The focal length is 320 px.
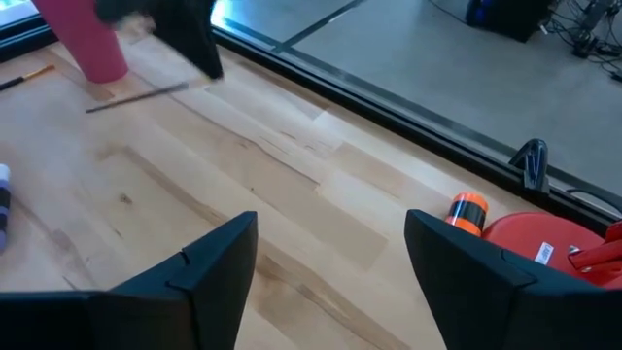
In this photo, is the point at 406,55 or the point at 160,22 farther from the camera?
the point at 406,55

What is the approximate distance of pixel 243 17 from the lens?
7.524ft

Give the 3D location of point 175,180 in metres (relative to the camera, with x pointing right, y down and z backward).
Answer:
(-0.152, 0.010, -0.358)

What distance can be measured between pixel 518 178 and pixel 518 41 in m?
2.398

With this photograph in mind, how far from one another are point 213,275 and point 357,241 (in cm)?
26.3

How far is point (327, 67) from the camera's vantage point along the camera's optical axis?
1940mm

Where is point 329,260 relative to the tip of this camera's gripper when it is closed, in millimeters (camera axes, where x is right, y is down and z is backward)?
(9, 66, -196)

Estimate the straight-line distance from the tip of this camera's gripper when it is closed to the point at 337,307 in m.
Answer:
0.197

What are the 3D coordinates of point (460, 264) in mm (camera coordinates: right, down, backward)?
(36, 22, -76)

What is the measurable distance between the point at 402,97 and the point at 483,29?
107.8 centimetres

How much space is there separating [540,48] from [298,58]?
166.7cm

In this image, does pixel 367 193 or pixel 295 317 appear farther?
pixel 367 193

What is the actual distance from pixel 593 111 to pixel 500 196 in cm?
199.2

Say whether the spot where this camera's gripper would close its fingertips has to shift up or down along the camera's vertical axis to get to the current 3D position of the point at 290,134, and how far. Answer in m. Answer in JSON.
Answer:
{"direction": "up", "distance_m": 0.066}

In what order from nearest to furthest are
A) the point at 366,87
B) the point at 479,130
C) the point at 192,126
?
the point at 192,126 → the point at 479,130 → the point at 366,87

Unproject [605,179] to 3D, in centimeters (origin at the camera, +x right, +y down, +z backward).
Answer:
(137.6, 3.5, -145.4)

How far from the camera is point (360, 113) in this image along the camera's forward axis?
431 millimetres

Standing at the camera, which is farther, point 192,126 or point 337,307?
point 192,126

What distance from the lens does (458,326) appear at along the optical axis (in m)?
0.078

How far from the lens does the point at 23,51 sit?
496 millimetres

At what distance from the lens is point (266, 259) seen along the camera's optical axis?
0.304 m

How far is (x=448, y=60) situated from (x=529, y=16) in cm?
63.6

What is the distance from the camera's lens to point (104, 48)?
1.412 ft

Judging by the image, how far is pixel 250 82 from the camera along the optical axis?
47.1cm

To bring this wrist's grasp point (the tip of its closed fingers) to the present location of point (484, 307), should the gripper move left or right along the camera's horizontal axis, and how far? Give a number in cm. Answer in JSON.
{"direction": "right", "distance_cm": 2.7}

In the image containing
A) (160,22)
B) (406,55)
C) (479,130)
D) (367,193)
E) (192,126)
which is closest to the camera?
(160,22)

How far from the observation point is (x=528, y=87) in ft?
6.153
